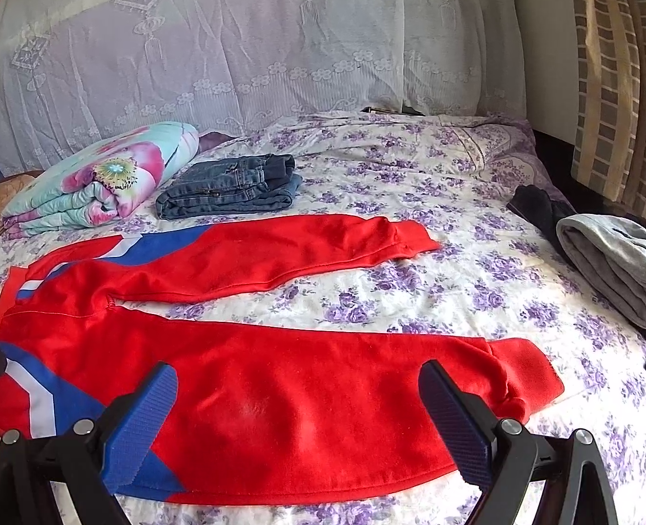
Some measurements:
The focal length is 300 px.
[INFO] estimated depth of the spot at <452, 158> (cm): 66.2
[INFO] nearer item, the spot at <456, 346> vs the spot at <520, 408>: spot at <520, 408>
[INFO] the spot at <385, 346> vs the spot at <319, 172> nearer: spot at <385, 346>
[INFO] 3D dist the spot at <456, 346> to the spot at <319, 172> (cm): 48.9
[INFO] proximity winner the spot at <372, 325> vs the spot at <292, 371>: spot at <292, 371>
